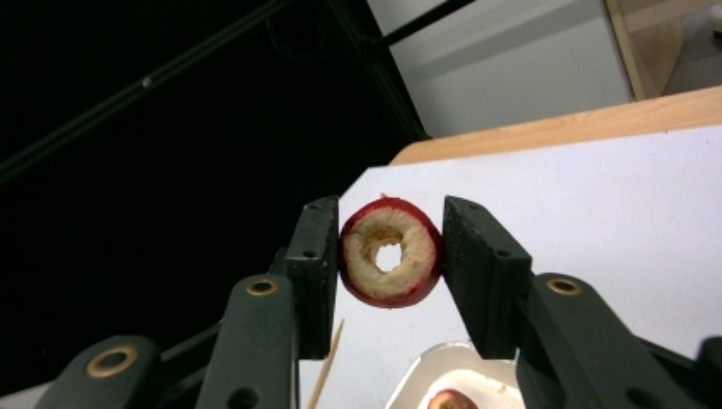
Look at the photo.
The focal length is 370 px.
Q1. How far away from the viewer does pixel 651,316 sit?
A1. 19.9 cm

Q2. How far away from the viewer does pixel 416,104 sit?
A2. 182.4 cm

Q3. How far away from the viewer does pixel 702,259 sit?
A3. 20.7 cm

